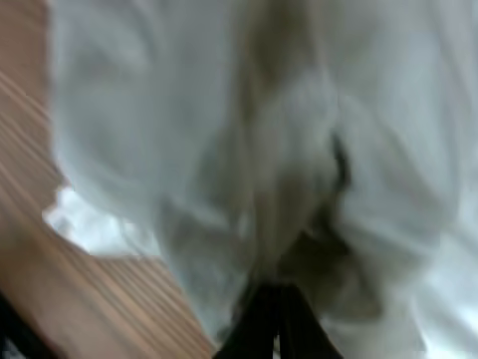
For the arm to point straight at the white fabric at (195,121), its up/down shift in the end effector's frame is 1.1 inches up.
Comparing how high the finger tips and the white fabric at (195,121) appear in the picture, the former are lower.
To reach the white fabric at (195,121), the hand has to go left.
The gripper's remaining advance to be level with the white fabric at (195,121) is 3.8 inches.
